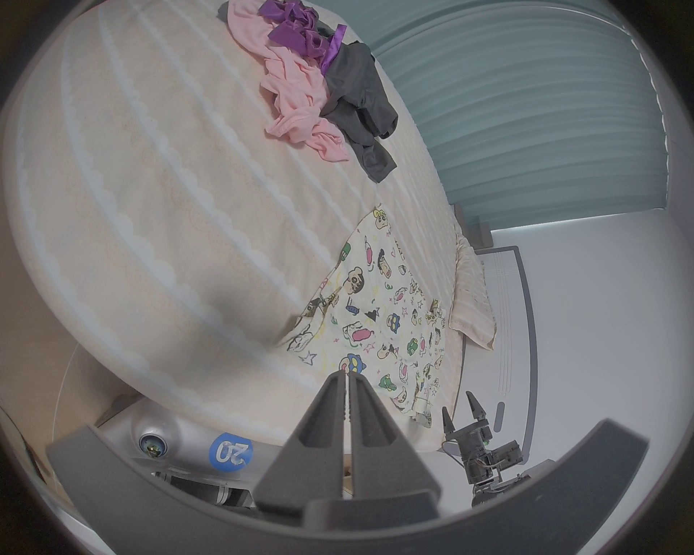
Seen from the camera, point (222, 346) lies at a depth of 154mm.
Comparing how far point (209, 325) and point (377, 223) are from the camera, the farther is point (377, 223).
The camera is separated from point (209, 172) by 154mm.
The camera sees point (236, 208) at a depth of 177mm.
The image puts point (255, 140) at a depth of 194mm.
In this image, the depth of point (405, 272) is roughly 456mm.
